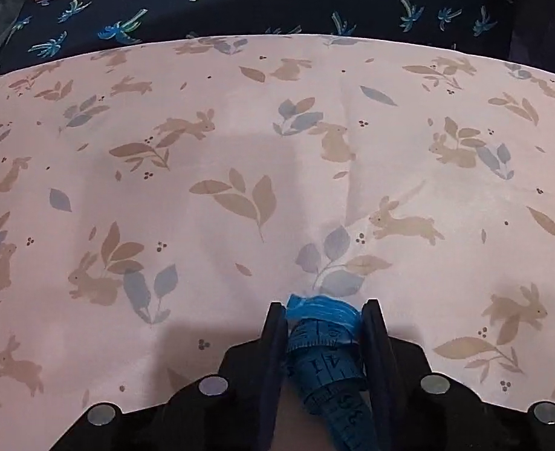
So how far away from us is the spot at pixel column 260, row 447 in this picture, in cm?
6.8 centimeters
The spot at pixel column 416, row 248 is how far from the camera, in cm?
13.4 centimeters
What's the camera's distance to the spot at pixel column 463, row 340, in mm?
115 millimeters
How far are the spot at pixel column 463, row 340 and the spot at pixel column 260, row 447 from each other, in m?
0.083 meters
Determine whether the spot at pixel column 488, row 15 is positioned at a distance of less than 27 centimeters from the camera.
no
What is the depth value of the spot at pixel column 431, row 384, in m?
0.073 meters
